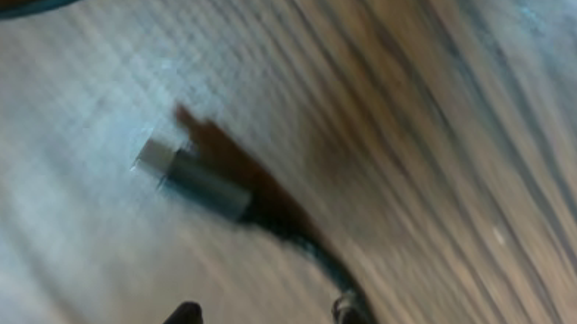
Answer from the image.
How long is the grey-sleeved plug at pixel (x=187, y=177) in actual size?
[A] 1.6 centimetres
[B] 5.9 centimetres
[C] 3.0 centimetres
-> C
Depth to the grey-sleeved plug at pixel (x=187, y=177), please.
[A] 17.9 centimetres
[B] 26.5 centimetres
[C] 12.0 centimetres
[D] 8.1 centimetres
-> C
